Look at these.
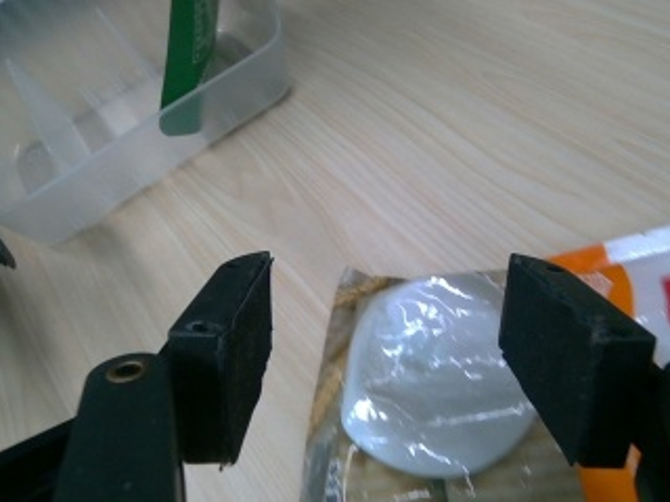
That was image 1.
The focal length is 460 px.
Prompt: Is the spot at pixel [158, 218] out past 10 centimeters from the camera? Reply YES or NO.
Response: YES.

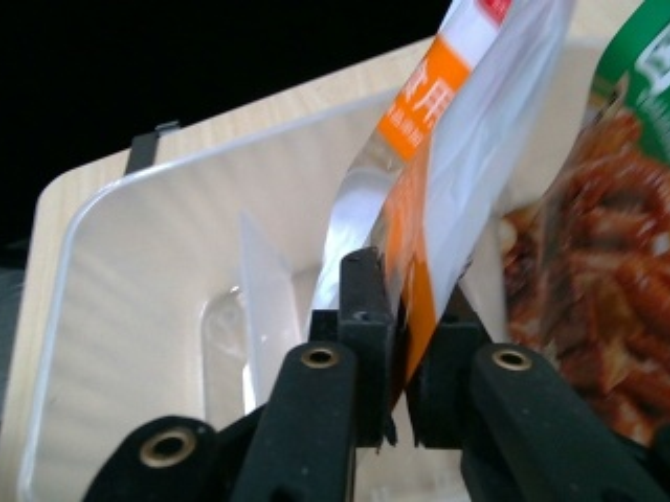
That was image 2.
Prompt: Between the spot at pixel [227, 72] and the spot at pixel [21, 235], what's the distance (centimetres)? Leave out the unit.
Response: 64.6

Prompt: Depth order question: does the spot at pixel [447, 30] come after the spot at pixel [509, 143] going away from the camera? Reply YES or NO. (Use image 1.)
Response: YES.

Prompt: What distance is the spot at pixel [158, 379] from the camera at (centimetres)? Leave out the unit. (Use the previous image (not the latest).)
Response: 6.4

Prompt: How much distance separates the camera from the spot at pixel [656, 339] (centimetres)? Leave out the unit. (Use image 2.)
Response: 11.7

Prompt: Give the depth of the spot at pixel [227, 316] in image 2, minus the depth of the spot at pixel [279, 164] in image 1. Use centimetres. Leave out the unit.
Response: -5.8

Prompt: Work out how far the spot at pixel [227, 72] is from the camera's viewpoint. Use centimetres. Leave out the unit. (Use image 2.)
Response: 74.0

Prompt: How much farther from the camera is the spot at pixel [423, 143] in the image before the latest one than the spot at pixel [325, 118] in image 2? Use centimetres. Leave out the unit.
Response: 10.2

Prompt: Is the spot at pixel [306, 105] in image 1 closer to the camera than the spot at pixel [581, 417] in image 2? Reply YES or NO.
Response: NO.

